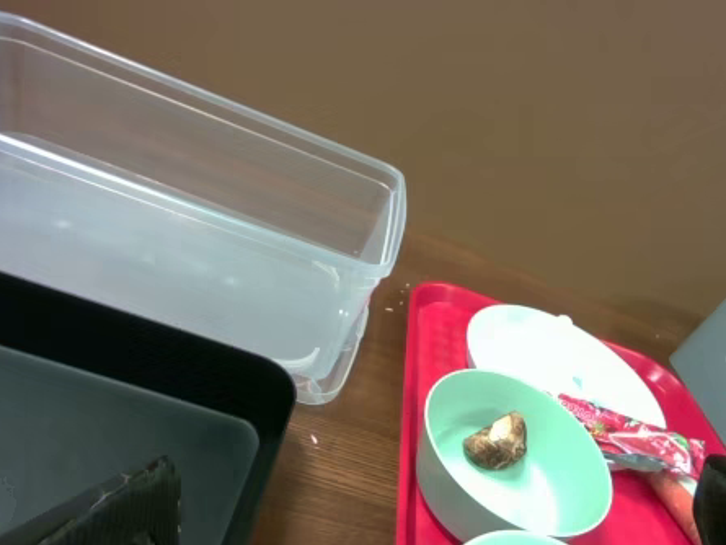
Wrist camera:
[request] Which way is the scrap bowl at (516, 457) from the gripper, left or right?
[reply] Right.
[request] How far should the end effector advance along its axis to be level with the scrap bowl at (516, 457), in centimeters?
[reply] About 18.5cm, forward only.
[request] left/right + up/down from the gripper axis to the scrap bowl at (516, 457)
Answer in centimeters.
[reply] Shift 4.7cm right and 16.8cm down.
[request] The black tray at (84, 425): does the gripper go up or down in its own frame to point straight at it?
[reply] The gripper should go down.
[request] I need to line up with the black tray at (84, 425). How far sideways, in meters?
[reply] Something like 0.176m left.
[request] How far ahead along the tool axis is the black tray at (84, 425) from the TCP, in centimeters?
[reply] Something like 13.2cm.
